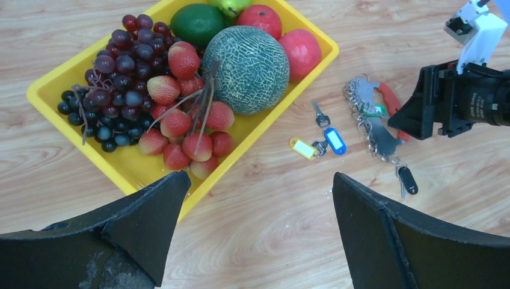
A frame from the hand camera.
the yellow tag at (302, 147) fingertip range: 274 millimeters.
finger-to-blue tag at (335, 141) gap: 305 millimeters.
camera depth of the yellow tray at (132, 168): 359 millimeters.
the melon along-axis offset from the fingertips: 187 millimeters.
